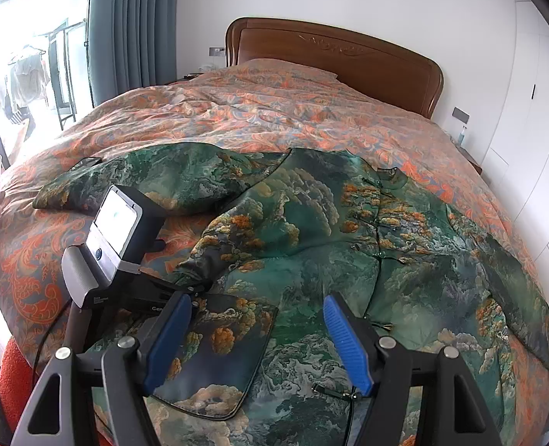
### For the wooden headboard at (338, 53) and the large green brocade jacket at (338, 242), whose distance to the camera is larger?
A. the large green brocade jacket
B. the wooden headboard
B. the wooden headboard

### Report the depth value at pixel (372, 389).
A. 2.9 cm
B. 6.3 cm
B. 6.3 cm

### If you measured straight from the wooden headboard at (338, 53) to pixel (351, 272) with a ruler, what would you get?
A. 195.2 cm
B. 357.5 cm
A. 195.2 cm

### So how far away from us is pixel (307, 73) in this picture?
A. 145.7 cm
B. 80.5 cm
A. 145.7 cm

### I'm trying to figure out if pixel (426, 311) or pixel (190, 347) is closer to the camera. Which?
A. pixel (426, 311)
B. pixel (190, 347)
B. pixel (190, 347)

### If you measured from the camera, how much farther would pixel (243, 98) be than pixel (351, 272)?
A. 35.6 cm
B. 123.1 cm
C. 66.2 cm
C. 66.2 cm

